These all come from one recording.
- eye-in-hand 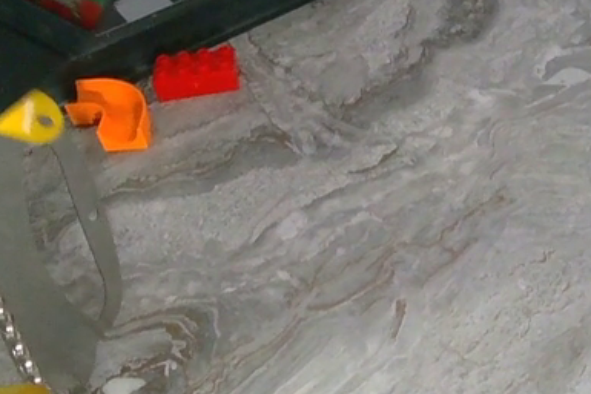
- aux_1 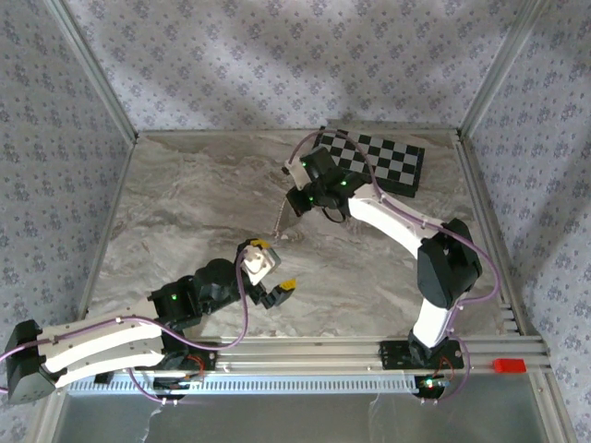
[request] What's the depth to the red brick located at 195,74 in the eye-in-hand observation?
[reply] From the lens, the red brick located at 195,74 in the eye-in-hand observation is about 18.1 in away.
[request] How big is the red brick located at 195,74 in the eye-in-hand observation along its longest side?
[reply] The object referred to as the red brick located at 195,74 in the eye-in-hand observation is roughly 2.6 in long.
